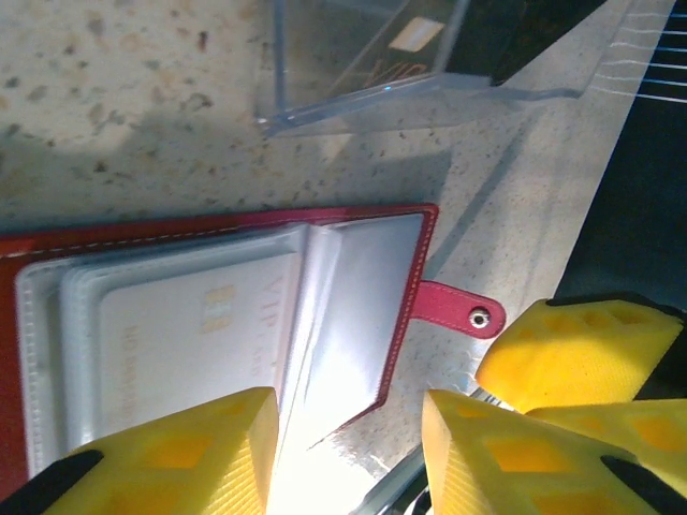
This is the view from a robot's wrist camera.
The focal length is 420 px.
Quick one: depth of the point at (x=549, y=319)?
13.8 cm
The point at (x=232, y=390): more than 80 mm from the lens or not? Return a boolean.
True
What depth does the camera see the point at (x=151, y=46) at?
7.7 cm
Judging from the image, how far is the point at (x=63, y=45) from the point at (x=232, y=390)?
8.5 cm
